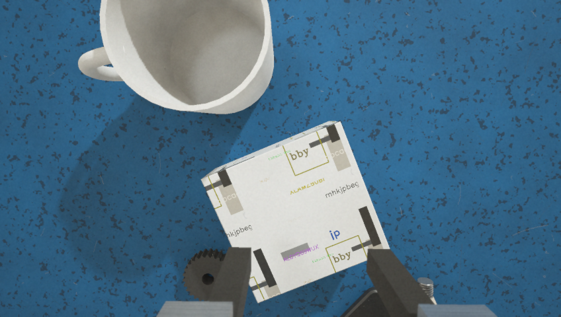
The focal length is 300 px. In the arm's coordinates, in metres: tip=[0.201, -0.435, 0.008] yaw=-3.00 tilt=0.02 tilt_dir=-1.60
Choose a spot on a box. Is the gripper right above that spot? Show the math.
Box: at (297, 209)
Spot straight below the gripper: (299, 211)
Gap right in the image ≈ -0.002 m
Gap up in the image ≈ 0.001 m
Image right, in the arm's axes = (cos(yaw), sin(yaw)) = (cos(-3.00), sin(-3.00)) = (-0.990, -0.141)
Image up, in the arm's axes = (-sin(yaw), cos(yaw)) = (0.141, -0.990)
Move = gap right × image right + gap up × image up = -0.002 × (-0.990, -0.141) + 0.001 × (0.141, -0.990) = (0.002, -0.001) m
Goal = tip + move = (0.201, -0.435) + (0.002, -0.001) = (0.203, -0.436) m
Distance to move = √(0.002² + (-0.001)²) = 0.002 m
Lined up (within 0.02 m)? 0.002 < 0.02, so yes
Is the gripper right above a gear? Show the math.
Gear: at (198, 272)
Spot straight below the gripper: (299, 211)
Gap right in the image ≈ -0.087 m
Gap up in the image ≈ -0.069 m
Image right, in the arm's axes = (cos(yaw), sin(yaw)) = (cos(-3.00), sin(-3.00)) = (-0.990, -0.141)
Image up, in the arm's axes = (-sin(yaw), cos(yaw)) = (0.141, -0.990)
Move = gap right × image right + gap up × image up = -0.087 × (-0.990, -0.141) + (-0.069) × (0.141, -0.990) = (0.076, 0.081) m
Goal = tip + move = (0.201, -0.435) + (0.076, 0.081) = (0.277, -0.354) m
Distance to move = √(0.076² + 0.081²) = 0.111 m
Lined up (within 0.02 m)? 0.111 ≥ 0.02, so no
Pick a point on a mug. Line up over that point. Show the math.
Mug: at (186, 51)
Spot straight below the gripper: (299, 211)
Gap right in the image ≈ -0.095 m
Gap up in the image ≈ 0.124 m
Image right, in the arm's axes = (cos(yaw), sin(yaw)) = (cos(-3.00), sin(-3.00)) = (-0.990, -0.141)
Image up, in the arm's axes = (-sin(yaw), cos(yaw)) = (0.141, -0.990)
Move = gap right × image right + gap up × image up = -0.095 × (-0.990, -0.141) + 0.124 × (0.141, -0.990) = (0.112, -0.109) m
Goal = tip + move = (0.201, -0.435) + (0.112, -0.109) = (0.313, -0.544) m
Distance to move = √(0.112² + (-0.109)²) = 0.156 m
Lined up to begin with (within 0.02 m)? 0.156 ≥ 0.02, so no
